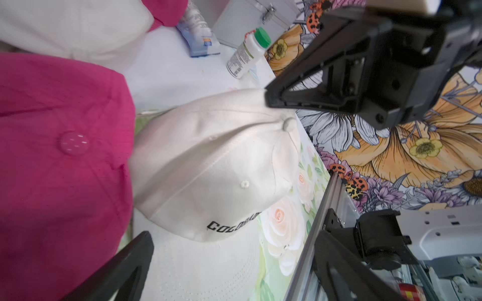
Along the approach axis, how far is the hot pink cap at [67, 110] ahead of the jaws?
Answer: About 0.059 m along the axis.
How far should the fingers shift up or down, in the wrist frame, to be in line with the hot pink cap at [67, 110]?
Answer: Moving 0.054 m up aligns it.
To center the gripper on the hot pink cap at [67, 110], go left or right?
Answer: From what I can see, left.
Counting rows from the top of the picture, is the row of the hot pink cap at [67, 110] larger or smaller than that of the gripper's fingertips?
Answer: The row number is smaller for the hot pink cap at [67, 110].
